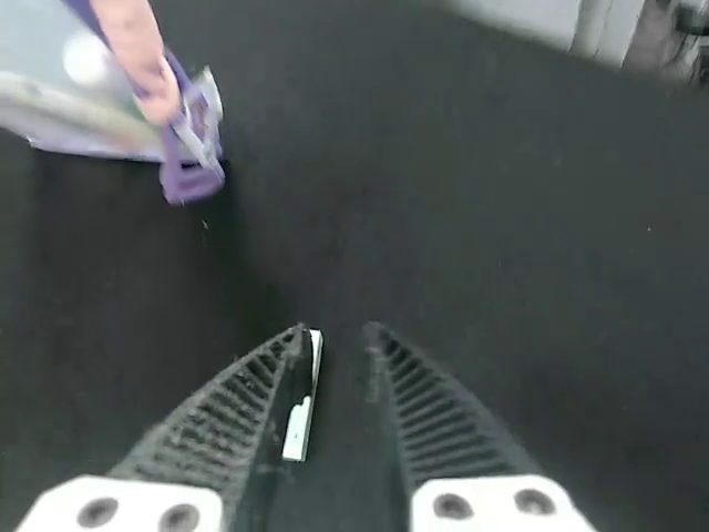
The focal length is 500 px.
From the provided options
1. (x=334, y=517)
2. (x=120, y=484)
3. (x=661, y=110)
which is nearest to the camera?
(x=120, y=484)

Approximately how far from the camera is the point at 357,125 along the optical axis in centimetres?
31.9

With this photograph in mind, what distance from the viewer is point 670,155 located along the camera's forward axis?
30.6 cm

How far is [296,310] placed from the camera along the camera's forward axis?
0.892ft

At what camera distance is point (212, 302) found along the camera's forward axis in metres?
0.275

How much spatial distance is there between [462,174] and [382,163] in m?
0.049

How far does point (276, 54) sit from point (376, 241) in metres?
0.156

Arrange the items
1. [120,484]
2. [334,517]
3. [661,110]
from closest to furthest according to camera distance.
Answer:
[120,484], [334,517], [661,110]

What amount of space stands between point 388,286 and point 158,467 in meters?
0.201

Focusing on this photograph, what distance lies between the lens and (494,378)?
25.6cm

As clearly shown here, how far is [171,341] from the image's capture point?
266 mm

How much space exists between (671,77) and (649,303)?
164 millimetres

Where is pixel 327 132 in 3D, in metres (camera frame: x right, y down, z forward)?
(-0.013, -0.081, 0.318)

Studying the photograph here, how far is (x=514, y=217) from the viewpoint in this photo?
0.292 m

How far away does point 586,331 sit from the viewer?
10.40 inches

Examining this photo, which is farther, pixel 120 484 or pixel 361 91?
pixel 361 91

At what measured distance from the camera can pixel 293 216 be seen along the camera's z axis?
11.58 inches

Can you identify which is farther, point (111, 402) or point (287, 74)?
point (287, 74)

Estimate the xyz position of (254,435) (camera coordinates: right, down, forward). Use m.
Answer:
(-0.018, 0.033, 0.095)

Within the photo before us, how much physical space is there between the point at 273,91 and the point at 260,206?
0.285ft

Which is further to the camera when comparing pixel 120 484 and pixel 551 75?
pixel 551 75

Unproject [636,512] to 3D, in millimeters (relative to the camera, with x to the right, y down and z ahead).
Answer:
(133, 116, 232)

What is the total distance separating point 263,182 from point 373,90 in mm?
98
